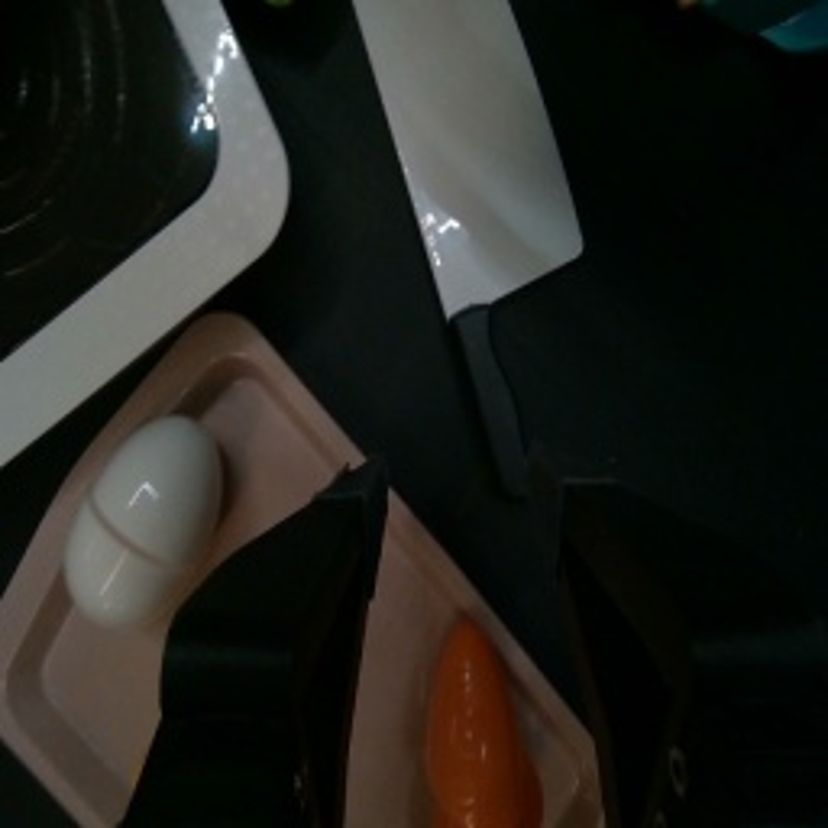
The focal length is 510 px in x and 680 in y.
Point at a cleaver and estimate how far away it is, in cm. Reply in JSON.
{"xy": [457, 153], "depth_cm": 16.6}
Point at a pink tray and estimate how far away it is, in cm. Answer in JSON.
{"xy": [392, 648], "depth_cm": 16.4}
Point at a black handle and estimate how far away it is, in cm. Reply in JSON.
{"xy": [502, 402], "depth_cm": 16.5}
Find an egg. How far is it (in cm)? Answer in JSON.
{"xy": [143, 519], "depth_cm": 13.0}
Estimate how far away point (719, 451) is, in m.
0.173
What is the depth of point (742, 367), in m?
0.173
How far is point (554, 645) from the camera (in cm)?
16.9
